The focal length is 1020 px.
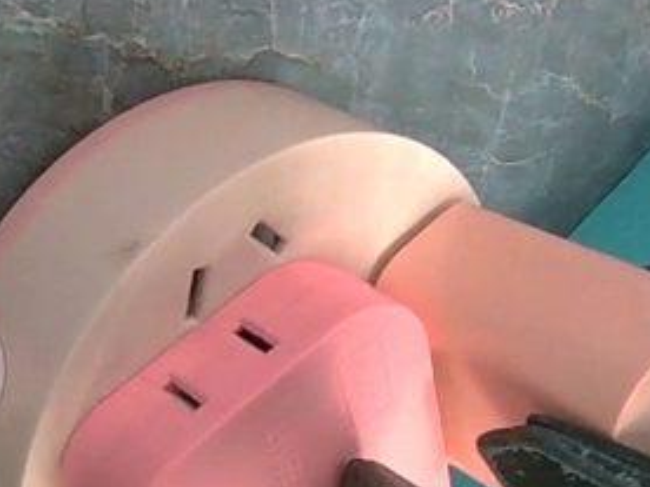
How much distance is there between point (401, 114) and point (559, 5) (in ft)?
0.15

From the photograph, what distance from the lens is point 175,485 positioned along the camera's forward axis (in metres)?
0.13

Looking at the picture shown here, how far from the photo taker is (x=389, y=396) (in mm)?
147

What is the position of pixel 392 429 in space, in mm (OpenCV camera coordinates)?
(9, 27, 149)

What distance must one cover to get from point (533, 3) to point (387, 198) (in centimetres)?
7.9

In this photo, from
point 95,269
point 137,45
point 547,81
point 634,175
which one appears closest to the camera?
point 95,269

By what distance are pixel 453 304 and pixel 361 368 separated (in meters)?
0.02

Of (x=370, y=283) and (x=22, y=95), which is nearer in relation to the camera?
(x=22, y=95)

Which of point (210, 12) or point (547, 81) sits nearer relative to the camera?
point (210, 12)

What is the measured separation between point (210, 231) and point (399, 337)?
0.098 feet

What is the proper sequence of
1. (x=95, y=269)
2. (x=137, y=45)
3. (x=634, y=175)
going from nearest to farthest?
(x=95, y=269) < (x=137, y=45) < (x=634, y=175)

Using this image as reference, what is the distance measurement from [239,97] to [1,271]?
0.04 m

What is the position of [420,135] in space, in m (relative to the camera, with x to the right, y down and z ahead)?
(0.017, -0.020, 0.208)

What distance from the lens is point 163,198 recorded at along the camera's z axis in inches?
5.29

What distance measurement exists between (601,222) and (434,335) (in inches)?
4.77

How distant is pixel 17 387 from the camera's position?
0.13 m

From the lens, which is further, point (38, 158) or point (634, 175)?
point (634, 175)

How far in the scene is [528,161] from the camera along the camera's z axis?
0.784 ft

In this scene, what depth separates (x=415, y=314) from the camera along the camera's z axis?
0.16 m

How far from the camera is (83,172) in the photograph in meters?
0.14

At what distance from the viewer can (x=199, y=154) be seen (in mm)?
141

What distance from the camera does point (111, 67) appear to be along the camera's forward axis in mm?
151

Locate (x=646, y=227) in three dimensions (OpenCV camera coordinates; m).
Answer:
(0.072, -0.003, 0.261)
